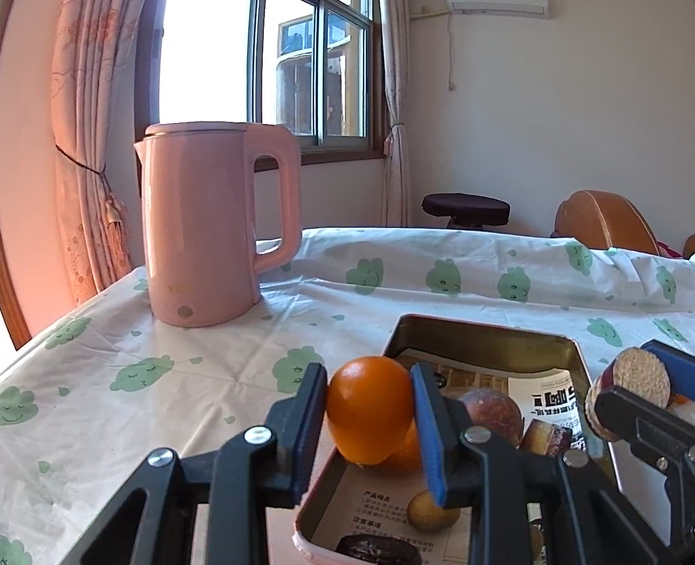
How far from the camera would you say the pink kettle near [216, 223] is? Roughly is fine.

319 mm

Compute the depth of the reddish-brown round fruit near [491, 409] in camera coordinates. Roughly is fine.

161 mm

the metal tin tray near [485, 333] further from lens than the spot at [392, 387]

yes

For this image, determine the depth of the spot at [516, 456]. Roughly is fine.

64 mm

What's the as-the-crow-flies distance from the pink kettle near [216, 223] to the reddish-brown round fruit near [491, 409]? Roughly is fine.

297 mm

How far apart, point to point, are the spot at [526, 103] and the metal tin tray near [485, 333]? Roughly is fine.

2471 mm

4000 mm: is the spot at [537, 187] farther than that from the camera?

no

